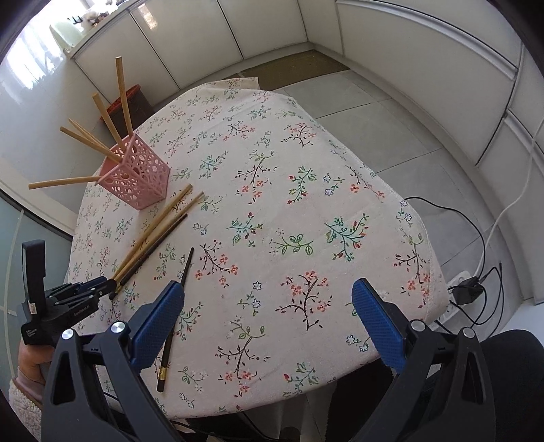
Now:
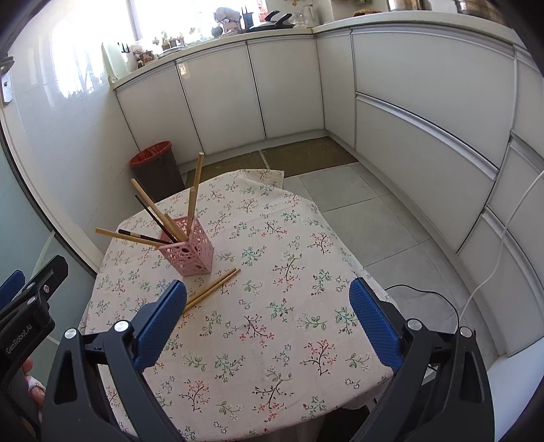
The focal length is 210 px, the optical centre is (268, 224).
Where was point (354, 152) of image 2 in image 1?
[344, 59]
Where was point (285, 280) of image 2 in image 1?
[252, 187]
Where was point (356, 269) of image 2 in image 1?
[353, 164]
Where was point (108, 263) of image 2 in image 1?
[80, 221]
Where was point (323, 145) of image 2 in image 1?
[308, 57]
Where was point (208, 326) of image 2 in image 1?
[162, 266]
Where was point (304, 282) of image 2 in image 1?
[278, 186]
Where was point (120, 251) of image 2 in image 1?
[90, 205]
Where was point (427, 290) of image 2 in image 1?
[446, 206]
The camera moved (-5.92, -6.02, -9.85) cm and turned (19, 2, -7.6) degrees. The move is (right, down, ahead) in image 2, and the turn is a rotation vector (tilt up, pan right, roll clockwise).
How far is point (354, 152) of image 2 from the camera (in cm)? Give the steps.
Same point in image 1: (344, 59)
Lens distortion: too large to triangulate
Depth by eye ≈ 106.1 cm
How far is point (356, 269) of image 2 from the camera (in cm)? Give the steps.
Same point in image 1: (353, 164)
Lens distortion: too large to triangulate
Depth by eye ≈ 35.8 cm
